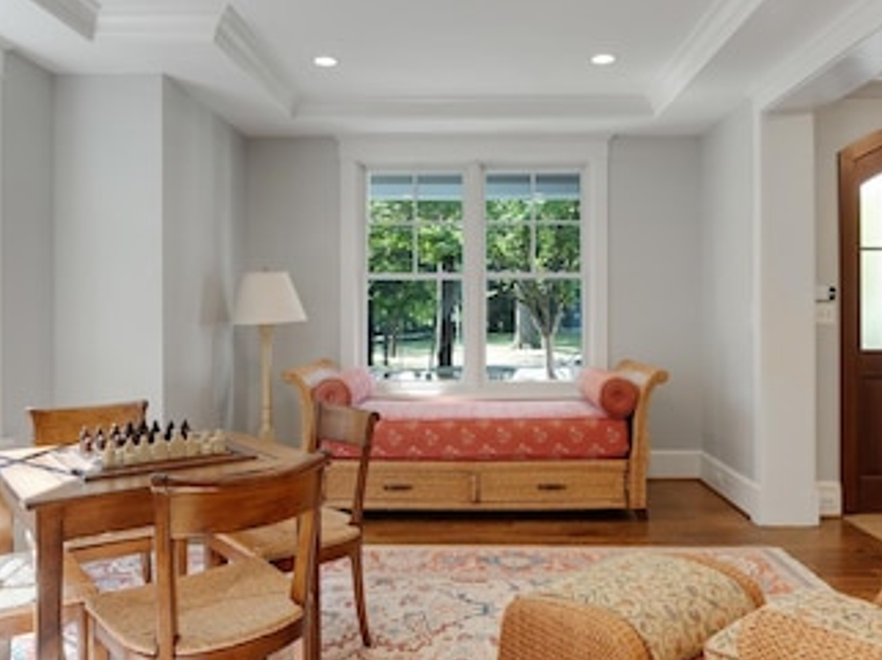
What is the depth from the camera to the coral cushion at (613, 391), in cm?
415.2
